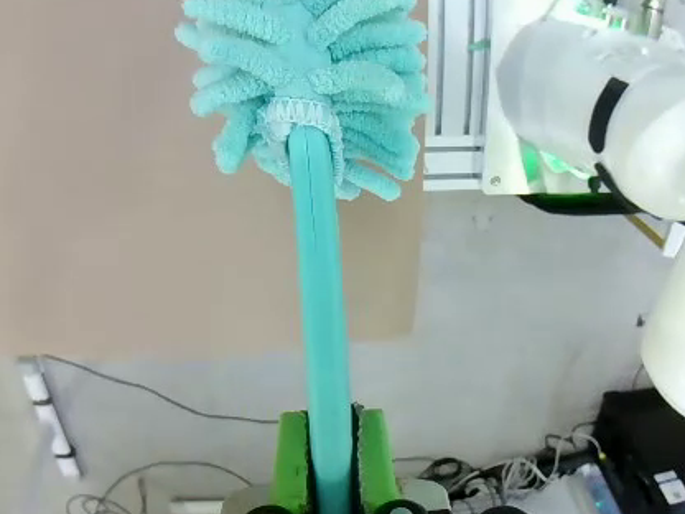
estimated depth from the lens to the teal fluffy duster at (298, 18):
5.6 in
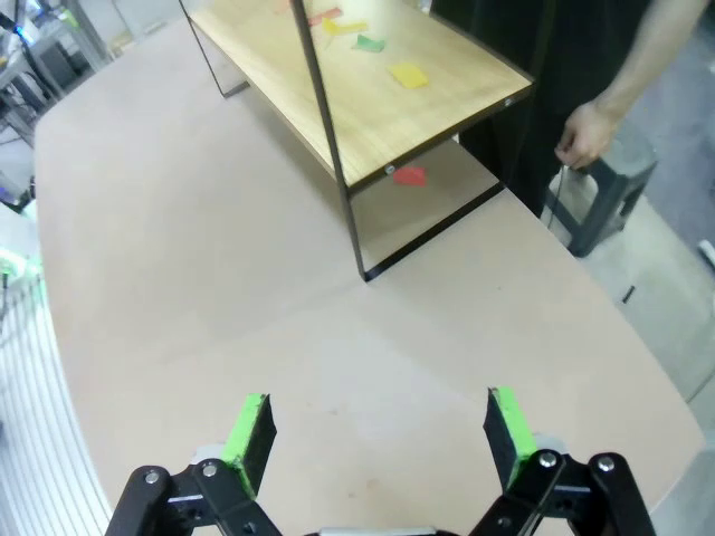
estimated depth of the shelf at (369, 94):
11.9 in
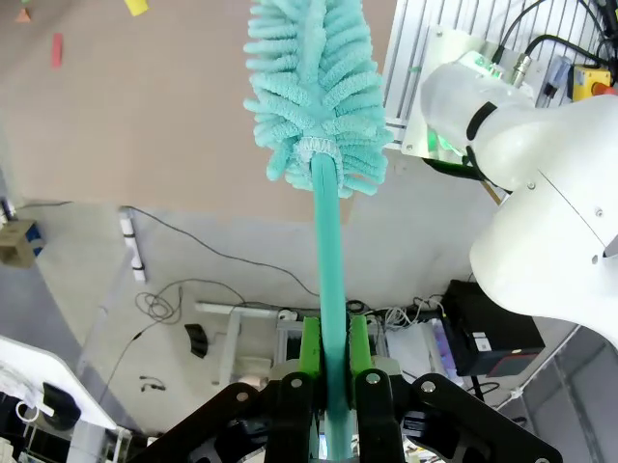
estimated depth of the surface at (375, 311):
80.3 in
